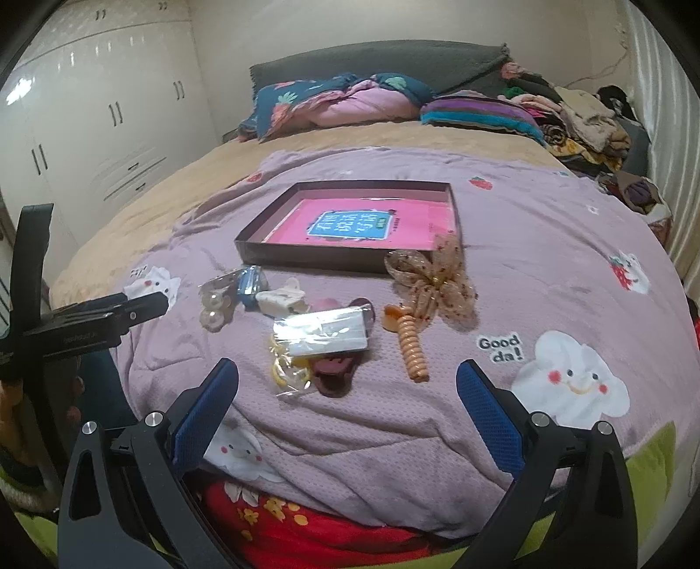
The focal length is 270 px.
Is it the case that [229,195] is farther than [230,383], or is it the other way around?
[229,195]

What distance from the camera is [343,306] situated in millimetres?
294

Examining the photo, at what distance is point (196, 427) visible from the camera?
0.071 metres

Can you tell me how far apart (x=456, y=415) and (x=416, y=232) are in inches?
10.45

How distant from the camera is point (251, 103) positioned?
2091mm

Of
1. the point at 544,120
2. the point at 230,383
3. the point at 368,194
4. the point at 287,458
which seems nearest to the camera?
the point at 230,383

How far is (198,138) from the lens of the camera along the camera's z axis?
2.190m

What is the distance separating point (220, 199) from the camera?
0.556 m

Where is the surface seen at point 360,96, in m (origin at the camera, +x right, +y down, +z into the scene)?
(0.068, -1.019, 1.165)

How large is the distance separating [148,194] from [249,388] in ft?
4.326

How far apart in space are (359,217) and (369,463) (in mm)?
353

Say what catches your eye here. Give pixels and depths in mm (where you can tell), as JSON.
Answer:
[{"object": "quilt", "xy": [525, 245], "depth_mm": 326}, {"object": "shallow tray", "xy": [449, 207]}, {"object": "cellophane packet", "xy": [319, 335], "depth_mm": 236}, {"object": "organza bow", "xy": [442, 279], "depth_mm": 265}, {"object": "spiral hair tie", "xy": [414, 345]}]

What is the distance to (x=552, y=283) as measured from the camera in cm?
26.4

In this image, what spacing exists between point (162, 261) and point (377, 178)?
48.0 cm

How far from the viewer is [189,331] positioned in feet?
0.972

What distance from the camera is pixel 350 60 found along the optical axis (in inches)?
60.93

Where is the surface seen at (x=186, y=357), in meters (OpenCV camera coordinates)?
(-0.186, 0.081, 0.264)

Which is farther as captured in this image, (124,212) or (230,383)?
(124,212)
